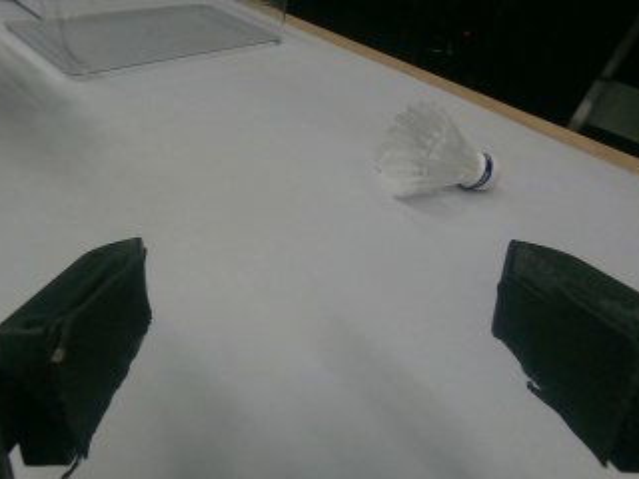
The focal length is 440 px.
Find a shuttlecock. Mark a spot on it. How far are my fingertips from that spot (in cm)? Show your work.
Where the fingertips would meet: pixel (311, 264), depth ≈ 11.2 cm
Shuttlecock: pixel (434, 150), depth ≈ 27.3 cm
Ahead = object depth - fingertip depth = 27.3 - 11.2 = 16.1 cm
Right of the fingertips ≈ 9.0 cm
Down from the fingertips ≈ -6.2 cm
Total distance = sqrt(ahead^2 + right^2 + down^2) = sqrt(16.1^2 + 9.0^2 + (-6.2)^2) = 19.5 cm
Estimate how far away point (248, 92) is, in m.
0.385
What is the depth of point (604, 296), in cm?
6.7
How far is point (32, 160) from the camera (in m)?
0.269
